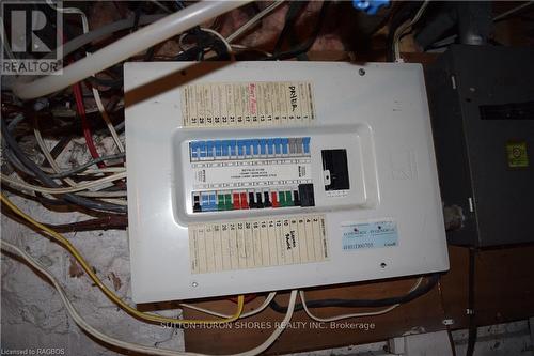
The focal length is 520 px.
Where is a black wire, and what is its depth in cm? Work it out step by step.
Position in the image: (363, 302)
Opposite edges: (271, 308), (436, 282)
Span in the image = √((436 - 271)² + (308 - 282)²) = 167 px
Physical span ≈ 27.9 cm
Depth = focal length · physical span / span in the image = 520 · 27.9 / 167 = 86.9 cm
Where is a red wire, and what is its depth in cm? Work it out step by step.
Position in the image: (85, 123)
Opposite edges: (74, 84), (98, 167)
Span in the image = √((98 - 74)² + (167 - 84)²) = 86 px
Physical span ≈ 13.3 cm
Depth = focal length · physical span / span in the image = 520 · 13.3 / 86 = 80.4 cm
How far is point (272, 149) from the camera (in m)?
0.782
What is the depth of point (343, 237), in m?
0.770
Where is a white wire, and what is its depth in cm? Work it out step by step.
Position in the image: (354, 314)
Opposite edges: (308, 315), (420, 284)
Span in the image = √((420 - 308)² + (315 - 284)²) = 116 px
Physical span ≈ 19.3 cm
Depth = focal length · physical span / span in the image = 520 · 19.3 / 116 = 86.5 cm
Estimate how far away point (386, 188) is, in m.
0.794
